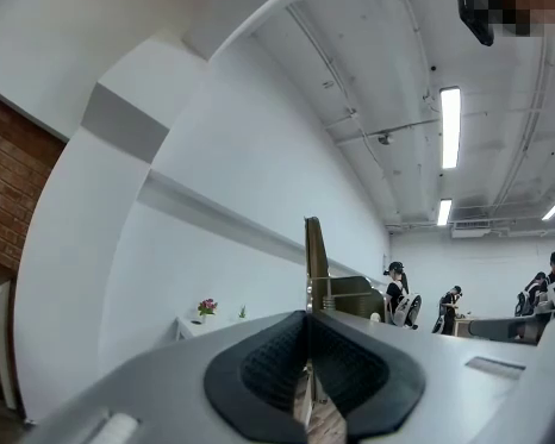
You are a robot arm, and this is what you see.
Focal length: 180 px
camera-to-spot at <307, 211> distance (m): 1.73
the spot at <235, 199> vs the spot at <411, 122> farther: spot at <411, 122>
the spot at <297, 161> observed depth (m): 1.66
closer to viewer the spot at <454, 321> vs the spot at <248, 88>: spot at <248, 88>
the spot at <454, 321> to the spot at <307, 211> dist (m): 4.09
